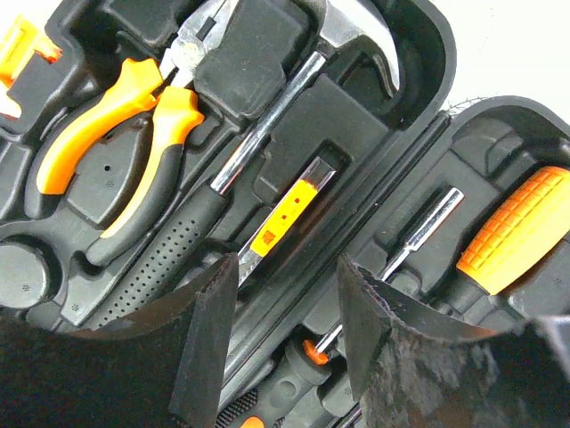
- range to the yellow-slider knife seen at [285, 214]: 0.154 m
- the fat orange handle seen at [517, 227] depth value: 0.151 m
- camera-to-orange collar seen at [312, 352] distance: 0.166 m
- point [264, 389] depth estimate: 0.167 m
